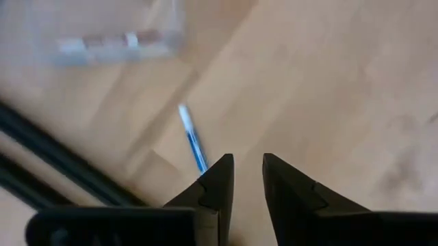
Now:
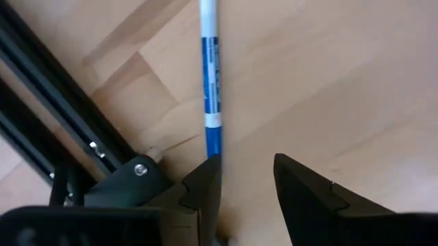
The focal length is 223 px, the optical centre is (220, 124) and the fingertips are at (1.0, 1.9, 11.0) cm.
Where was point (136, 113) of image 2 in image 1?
[157, 188]
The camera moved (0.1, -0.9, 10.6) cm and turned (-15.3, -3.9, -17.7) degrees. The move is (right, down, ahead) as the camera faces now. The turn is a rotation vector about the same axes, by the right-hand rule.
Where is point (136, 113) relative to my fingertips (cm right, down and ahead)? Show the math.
Match in image 1: (157, 188)
Lens distortion: small
Without the rotation = (157, 188) rotated by (15.3, 3.9, 17.7) degrees = (168, 108)
Disparity in x = 168 − 136 = 32 px
Pixels from centre = 168 − 220 = -52 px
Depth = (focal length × move right − pixels from centre × move ahead) ÷ disparity = (223 × 0.1 − (-52) × 10.6) ÷ 32 = (22.3 − (-551.2)) ÷ 32 = 573.5 ÷ 32 = 17.9 cm
Right of the camera = (x − centre x) × depth ÷ focal length = (136 − 220) × 17.9 ÷ 223 = -6.7 cm
Down from the camera = (y − centre y) × depth ÷ focal length = (113 − 124) × 17.9 ÷ 223 = -0.9 cm
From the fingertips = (right, down, depth) − fingertips = (-6.7, -0.9, 17.9) − (1.0, 1.9, 11.0) = (-7.7, -2.8, 6.9) cm
Between the fingers? no
